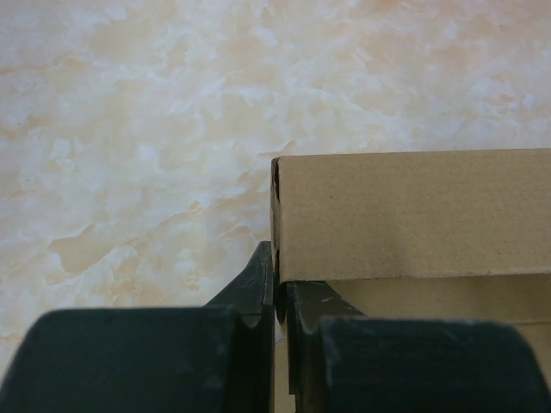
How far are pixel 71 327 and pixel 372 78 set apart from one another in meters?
0.27

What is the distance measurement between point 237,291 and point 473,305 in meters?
0.17

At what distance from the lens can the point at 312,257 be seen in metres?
0.10

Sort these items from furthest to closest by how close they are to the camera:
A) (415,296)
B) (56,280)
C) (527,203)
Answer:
(56,280) > (415,296) > (527,203)

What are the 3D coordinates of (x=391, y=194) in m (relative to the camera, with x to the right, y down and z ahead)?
(0.036, -0.004, 0.108)

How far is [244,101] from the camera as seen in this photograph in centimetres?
25.3

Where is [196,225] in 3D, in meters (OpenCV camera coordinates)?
(-0.055, 0.012, 0.223)

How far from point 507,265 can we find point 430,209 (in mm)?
26

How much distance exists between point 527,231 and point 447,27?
0.24m

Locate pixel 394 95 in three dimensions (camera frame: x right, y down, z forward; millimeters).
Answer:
(87, -85, 254)

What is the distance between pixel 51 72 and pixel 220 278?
21.5cm

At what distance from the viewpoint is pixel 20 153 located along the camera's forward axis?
0.790ft

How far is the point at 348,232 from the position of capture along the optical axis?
0.10 m

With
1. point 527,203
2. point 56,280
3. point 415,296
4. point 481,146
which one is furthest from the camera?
point 481,146

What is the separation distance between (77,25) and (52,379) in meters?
0.34

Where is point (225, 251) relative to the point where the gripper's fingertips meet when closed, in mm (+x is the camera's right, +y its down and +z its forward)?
(-36, 10, 68)

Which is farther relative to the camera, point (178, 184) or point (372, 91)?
point (372, 91)

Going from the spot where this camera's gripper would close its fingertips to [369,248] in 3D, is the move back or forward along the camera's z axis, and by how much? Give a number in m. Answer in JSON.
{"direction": "back", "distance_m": 0.049}

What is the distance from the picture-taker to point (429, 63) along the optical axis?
10.35 inches

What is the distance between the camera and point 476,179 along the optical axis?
0.360 ft

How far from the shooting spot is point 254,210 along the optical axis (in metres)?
0.23

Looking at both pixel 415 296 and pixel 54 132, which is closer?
pixel 415 296

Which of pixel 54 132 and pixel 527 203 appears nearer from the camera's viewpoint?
pixel 527 203

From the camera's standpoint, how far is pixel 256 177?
0.23 m

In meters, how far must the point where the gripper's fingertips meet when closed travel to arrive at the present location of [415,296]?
0.09

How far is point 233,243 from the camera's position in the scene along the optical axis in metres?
0.22

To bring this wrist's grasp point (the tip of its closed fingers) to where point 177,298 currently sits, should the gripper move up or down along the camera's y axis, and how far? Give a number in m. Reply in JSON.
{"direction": "down", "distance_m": 0.038}
